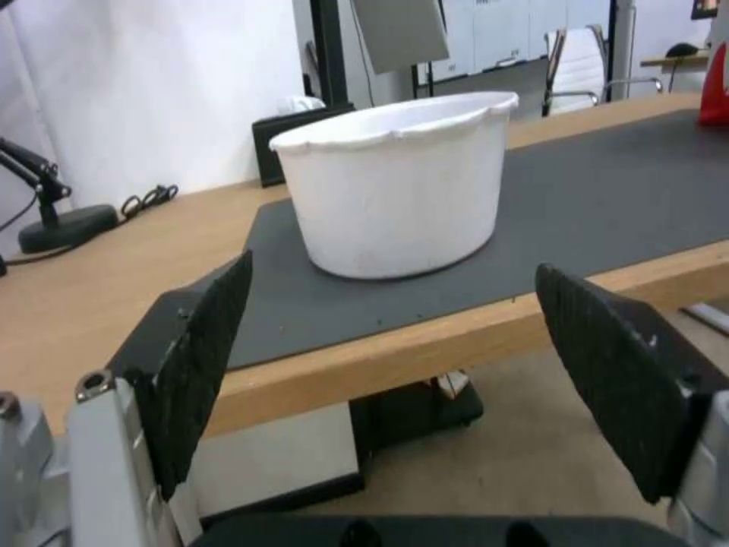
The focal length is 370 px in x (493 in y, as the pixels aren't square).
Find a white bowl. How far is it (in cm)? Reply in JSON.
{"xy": [393, 183], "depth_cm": 26.9}
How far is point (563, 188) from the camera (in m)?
0.416
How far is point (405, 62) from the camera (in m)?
1.952
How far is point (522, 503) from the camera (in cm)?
100.8
